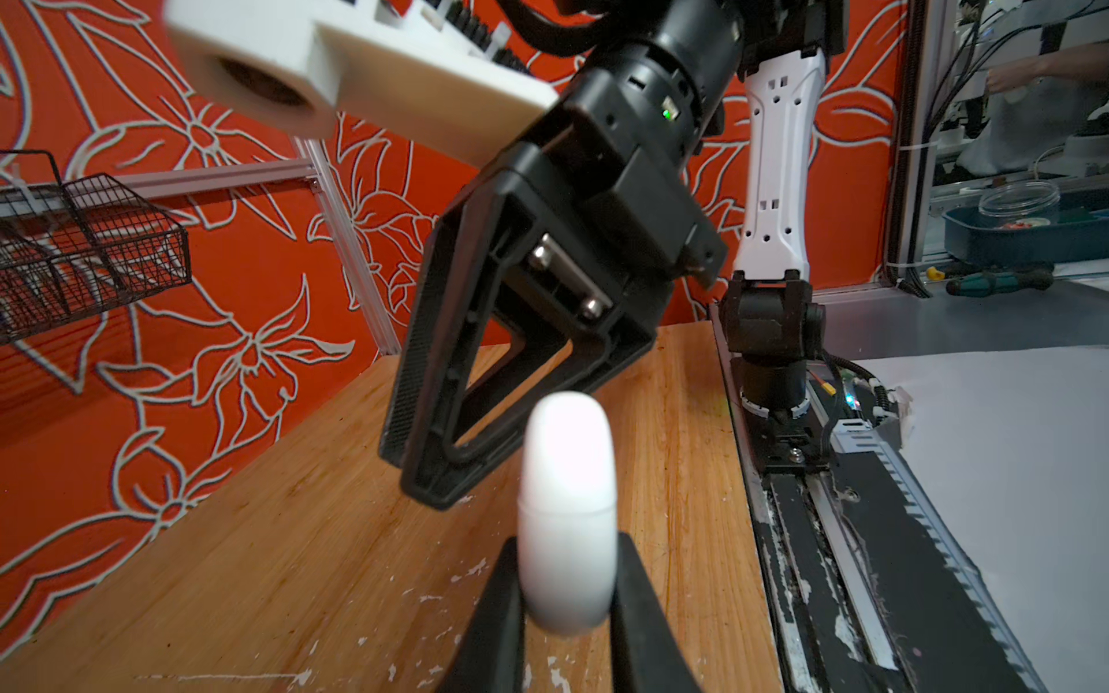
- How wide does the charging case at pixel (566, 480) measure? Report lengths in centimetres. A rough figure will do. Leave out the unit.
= 2
